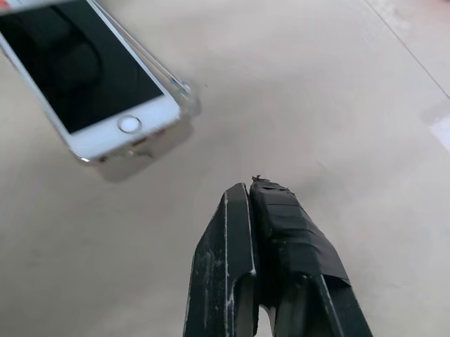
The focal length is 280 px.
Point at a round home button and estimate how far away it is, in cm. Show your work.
Location: (129, 124)
Endpoints: (117, 124), (140, 124)
Apparent size = 140 − 117 = 23 px
Actual size ≈ 1.1 cm
Depth = focal length × actual size / apparent size = 280 × 1.1 / 23 = 13.4 cm
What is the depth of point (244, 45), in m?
0.18
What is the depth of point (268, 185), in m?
0.09
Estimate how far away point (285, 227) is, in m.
0.07
